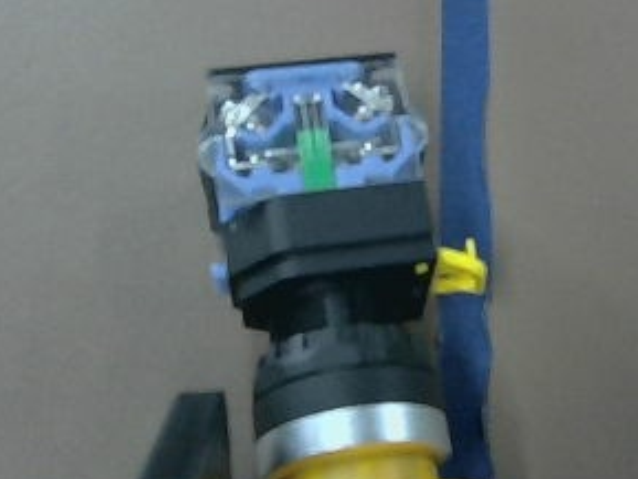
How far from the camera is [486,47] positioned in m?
0.210

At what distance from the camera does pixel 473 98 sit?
20.5 centimetres

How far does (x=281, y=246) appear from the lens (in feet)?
0.529

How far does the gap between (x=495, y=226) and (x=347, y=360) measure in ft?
0.177

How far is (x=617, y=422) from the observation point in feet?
0.595

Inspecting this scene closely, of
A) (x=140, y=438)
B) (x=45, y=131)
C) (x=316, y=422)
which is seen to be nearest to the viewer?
(x=316, y=422)

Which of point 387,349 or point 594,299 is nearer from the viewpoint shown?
point 387,349

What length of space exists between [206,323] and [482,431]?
0.052 m

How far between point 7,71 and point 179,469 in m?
0.104

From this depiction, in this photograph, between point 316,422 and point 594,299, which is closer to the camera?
point 316,422

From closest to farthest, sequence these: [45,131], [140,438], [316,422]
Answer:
[316,422], [140,438], [45,131]

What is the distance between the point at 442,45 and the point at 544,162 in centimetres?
3.3

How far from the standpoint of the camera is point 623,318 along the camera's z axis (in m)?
0.189

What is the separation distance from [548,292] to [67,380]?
3.43 inches

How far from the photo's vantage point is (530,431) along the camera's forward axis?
18.1 centimetres

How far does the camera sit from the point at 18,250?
191 mm

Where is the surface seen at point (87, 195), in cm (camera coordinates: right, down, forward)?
(-4.3, -0.8, 19.5)

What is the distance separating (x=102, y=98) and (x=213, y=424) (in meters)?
0.081

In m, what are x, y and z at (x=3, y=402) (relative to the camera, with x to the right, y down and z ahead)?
(-0.053, 0.028, 0.180)

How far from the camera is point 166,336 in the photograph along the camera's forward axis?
7.31 inches

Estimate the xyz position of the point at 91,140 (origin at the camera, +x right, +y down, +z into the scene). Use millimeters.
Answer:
(-43, -19, 199)

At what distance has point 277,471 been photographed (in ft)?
0.500

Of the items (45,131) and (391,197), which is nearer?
(391,197)
